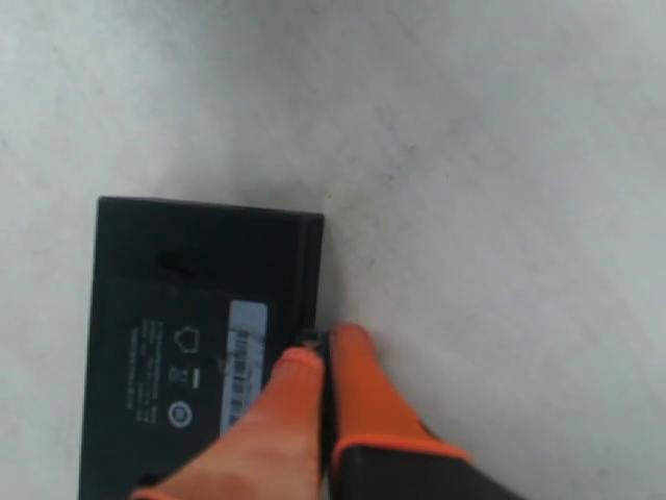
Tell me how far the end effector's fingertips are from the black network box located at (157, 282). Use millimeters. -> Something like 43 millimeters.
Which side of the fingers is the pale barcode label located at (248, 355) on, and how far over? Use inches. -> Looks like 0.7 inches left.
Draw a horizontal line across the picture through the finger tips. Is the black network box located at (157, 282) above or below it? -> In the picture, the black network box located at (157, 282) is above the finger tips.
